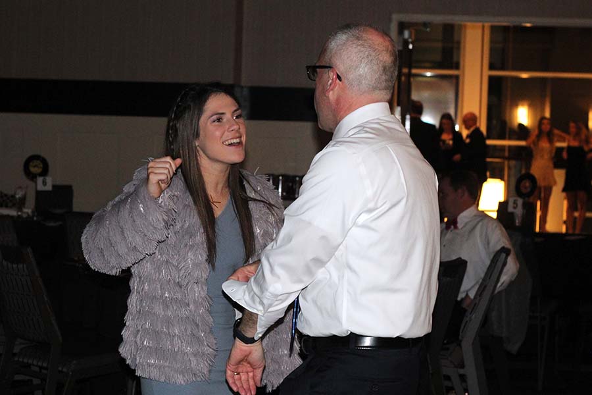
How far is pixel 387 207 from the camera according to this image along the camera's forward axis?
1.96 metres

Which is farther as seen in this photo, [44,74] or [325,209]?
[44,74]

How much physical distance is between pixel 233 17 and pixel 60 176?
2.72 meters

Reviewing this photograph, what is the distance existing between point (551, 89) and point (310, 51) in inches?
240

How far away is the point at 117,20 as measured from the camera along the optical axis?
9422 mm

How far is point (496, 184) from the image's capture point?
9.96 metres

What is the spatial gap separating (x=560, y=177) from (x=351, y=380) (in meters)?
11.7

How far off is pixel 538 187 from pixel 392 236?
10563mm

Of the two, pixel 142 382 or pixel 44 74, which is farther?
pixel 44 74

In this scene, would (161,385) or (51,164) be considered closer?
(161,385)

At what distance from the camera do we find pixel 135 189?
7.93ft

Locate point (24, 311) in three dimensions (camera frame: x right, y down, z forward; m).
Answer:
(-1.25, 0.52, 3.79)

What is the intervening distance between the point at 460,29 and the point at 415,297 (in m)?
12.6

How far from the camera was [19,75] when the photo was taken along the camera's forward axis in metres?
9.67

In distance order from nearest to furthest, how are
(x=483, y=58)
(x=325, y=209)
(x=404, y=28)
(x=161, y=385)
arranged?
(x=325, y=209)
(x=161, y=385)
(x=404, y=28)
(x=483, y=58)

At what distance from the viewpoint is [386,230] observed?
1957mm

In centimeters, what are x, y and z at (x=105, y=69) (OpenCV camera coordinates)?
(-218, -146, 946)

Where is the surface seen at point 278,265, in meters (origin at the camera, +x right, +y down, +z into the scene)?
(-0.04, 0.16, 1.95)

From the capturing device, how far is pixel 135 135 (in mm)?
9531

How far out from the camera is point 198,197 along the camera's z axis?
249 centimetres

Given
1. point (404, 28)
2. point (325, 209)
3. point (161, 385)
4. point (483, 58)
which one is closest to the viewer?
point (325, 209)

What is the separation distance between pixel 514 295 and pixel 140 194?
357cm

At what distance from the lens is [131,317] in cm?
239
